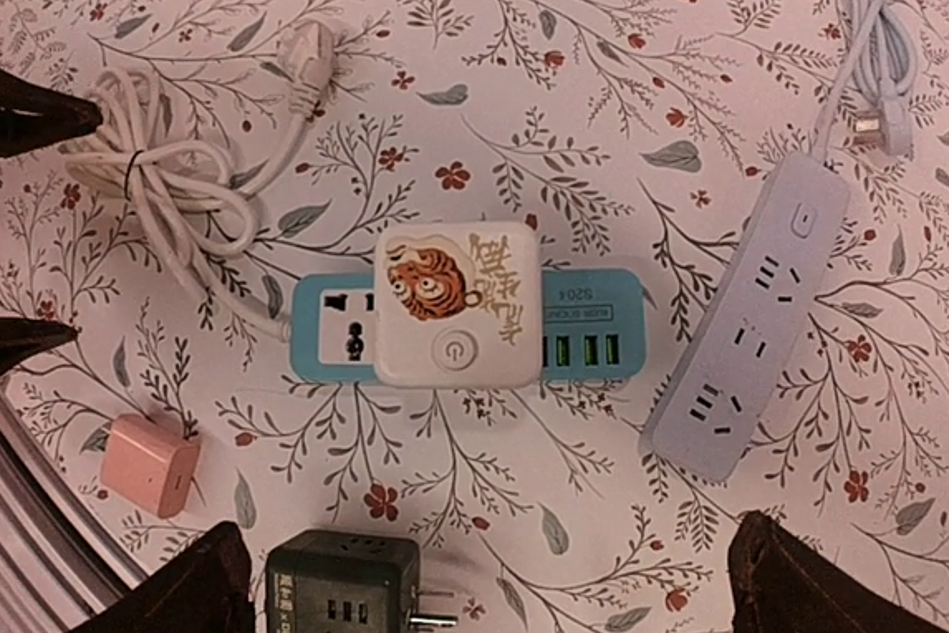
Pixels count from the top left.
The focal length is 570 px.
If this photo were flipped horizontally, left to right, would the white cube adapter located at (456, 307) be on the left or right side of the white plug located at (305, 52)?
left
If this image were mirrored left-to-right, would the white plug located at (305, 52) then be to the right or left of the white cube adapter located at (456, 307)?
right
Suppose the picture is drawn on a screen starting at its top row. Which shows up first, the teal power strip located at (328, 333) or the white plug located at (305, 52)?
the white plug
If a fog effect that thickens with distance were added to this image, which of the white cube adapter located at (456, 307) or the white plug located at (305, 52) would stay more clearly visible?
the white cube adapter
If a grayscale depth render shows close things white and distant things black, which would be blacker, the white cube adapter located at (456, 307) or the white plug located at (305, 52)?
the white plug
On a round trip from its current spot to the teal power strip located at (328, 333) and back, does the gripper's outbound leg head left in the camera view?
yes
